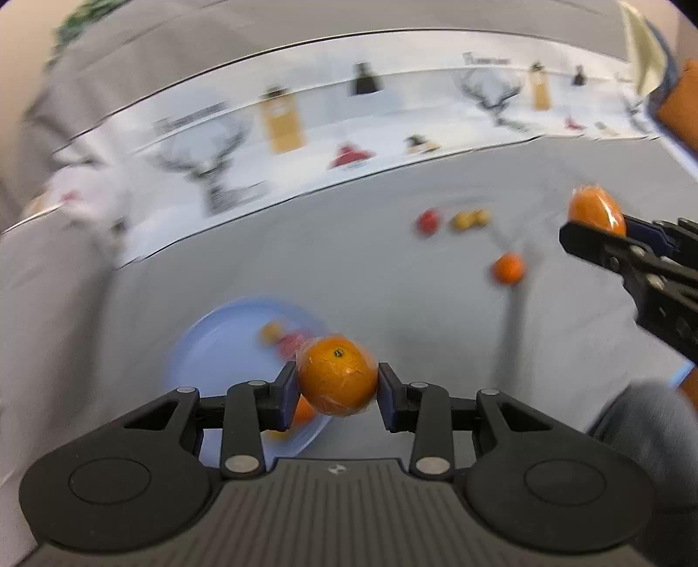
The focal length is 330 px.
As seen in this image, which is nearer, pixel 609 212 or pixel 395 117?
pixel 609 212

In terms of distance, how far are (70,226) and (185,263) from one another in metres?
0.202

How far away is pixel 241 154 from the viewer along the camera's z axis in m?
0.539

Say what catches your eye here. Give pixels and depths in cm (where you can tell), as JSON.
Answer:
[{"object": "small yellow fruit", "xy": [272, 332], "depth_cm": 35.3}, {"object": "grey sleeve", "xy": [646, 423]}, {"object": "grey table", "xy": [393, 284], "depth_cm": 39.0}, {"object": "blue plate", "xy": [218, 349], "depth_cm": 35.6}, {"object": "red fruit", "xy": [428, 220], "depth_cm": 41.8}, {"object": "white printed paper strip", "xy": [306, 144], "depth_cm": 55.6}]

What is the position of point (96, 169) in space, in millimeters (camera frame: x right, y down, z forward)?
(-438, -219, 433)

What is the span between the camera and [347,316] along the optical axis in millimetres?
371

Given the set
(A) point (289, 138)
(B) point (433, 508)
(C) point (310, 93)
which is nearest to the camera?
(B) point (433, 508)

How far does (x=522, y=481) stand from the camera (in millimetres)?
48

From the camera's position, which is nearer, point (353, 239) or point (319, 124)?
point (353, 239)

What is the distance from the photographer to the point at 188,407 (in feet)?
0.276

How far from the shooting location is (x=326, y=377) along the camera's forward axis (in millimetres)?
128

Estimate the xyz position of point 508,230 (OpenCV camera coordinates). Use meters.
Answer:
(0.242, -0.086, 0.413)

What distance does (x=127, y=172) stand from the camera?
0.476 m

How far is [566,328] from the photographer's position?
12.29 inches

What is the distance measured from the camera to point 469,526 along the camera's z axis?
0.040 m

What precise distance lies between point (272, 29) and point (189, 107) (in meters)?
0.200

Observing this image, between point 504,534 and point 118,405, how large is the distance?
43.0 cm

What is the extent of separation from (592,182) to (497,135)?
219 millimetres
